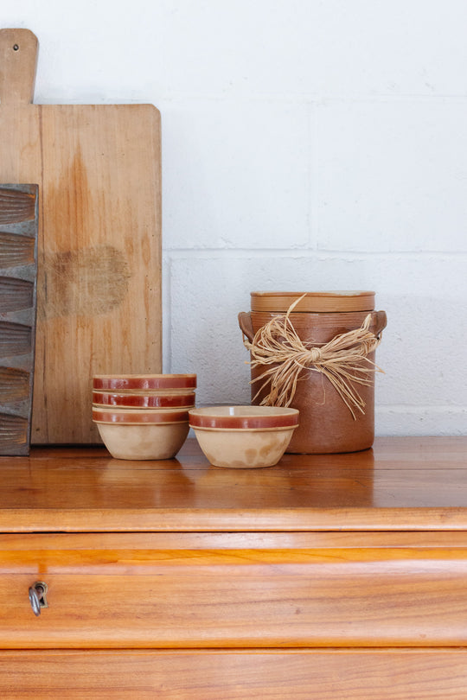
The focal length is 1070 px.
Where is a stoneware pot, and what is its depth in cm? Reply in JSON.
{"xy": [313, 385], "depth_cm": 130.7}
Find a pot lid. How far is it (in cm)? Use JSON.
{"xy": [313, 301], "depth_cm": 130.8}
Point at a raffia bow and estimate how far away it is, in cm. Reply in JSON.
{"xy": [312, 359], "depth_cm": 129.0}
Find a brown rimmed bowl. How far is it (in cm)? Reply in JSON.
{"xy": [244, 434], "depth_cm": 120.0}
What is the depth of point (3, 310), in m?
1.318
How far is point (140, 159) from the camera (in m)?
1.406
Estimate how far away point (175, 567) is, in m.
1.072
